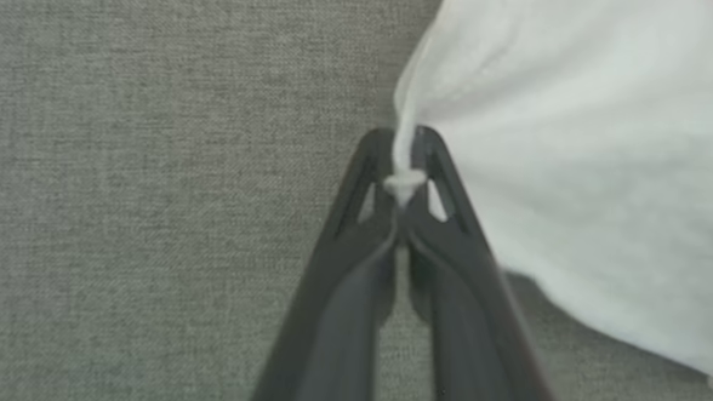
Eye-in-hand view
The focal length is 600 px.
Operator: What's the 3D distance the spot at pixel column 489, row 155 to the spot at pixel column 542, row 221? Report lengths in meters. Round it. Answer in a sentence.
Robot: A string stretched from the spot at pixel column 489, row 155 to the spot at pixel column 542, row 221 would measure 0.02 m.
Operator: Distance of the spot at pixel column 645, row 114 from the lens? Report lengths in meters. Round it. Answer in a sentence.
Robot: The spot at pixel column 645, row 114 sits 0.13 m from the camera.
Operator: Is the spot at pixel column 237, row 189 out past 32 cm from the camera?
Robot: nope
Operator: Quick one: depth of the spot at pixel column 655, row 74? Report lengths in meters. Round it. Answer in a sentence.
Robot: Relative to the camera, the spot at pixel column 655, row 74 sits at a depth of 0.13 m.
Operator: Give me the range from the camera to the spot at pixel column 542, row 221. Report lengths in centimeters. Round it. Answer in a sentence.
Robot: The spot at pixel column 542, row 221 has a depth from the camera of 13 cm.
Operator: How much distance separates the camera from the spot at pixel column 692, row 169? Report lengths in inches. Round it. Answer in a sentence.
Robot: In this image, the depth of the spot at pixel column 692, row 169 is roughly 5 in.
